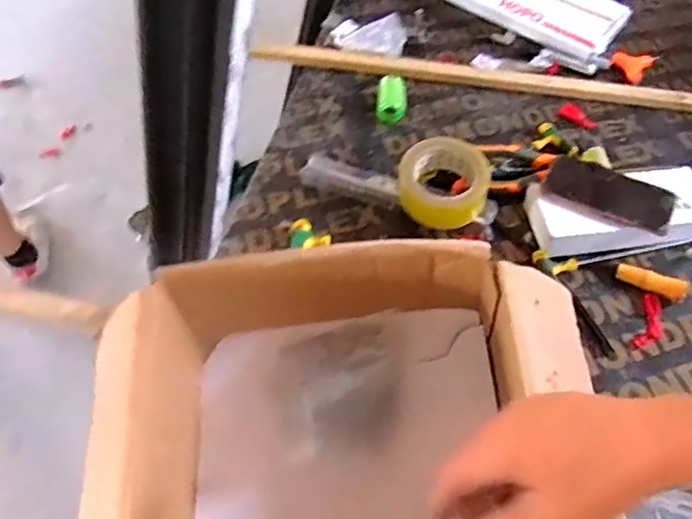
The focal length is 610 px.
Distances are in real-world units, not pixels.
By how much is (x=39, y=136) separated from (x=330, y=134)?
1544 millimetres

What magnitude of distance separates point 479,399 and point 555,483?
0.306 meters

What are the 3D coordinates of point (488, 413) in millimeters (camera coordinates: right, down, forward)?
(142, 152, 604)

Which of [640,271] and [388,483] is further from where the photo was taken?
[640,271]

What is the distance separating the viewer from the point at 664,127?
0.851 m

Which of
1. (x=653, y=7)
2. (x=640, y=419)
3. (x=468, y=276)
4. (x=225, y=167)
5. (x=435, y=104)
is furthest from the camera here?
(x=653, y=7)

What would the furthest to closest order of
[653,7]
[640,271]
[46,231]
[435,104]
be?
[46,231] → [653,7] → [435,104] → [640,271]

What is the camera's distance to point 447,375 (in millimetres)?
616

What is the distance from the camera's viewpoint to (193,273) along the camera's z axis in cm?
55.8

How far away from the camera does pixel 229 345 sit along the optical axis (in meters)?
0.641

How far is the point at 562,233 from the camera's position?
0.699 metres

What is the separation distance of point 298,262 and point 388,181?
281 millimetres

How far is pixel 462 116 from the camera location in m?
0.888

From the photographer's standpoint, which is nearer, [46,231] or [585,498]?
[585,498]

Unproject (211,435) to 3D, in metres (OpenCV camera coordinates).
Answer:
(-0.122, 0.164, 0.618)

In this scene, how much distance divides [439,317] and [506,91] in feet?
1.491

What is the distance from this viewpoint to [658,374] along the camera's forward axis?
64.8 centimetres

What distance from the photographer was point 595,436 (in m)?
0.300

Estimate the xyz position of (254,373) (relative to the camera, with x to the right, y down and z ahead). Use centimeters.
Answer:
(-8.5, 11.0, 62.8)

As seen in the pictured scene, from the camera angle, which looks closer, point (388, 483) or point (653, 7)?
point (388, 483)

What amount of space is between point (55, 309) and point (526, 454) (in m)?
0.559

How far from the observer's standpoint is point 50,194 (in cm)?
182.4
